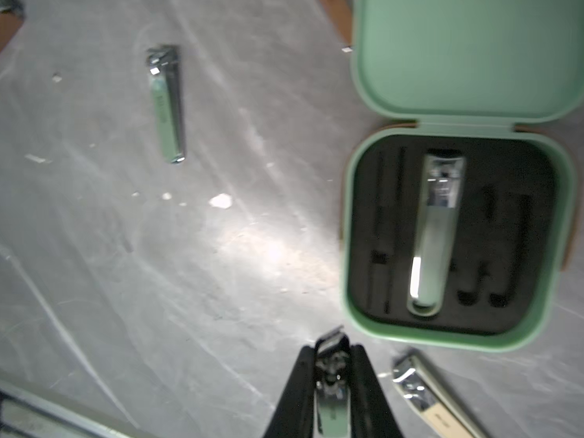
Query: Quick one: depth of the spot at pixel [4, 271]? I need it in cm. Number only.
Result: 22.0
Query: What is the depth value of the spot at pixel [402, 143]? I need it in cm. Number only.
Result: 12.7
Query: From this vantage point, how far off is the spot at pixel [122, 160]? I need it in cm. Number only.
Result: 17.7
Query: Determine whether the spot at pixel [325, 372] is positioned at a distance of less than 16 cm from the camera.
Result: yep
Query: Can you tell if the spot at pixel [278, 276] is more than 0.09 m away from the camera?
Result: yep
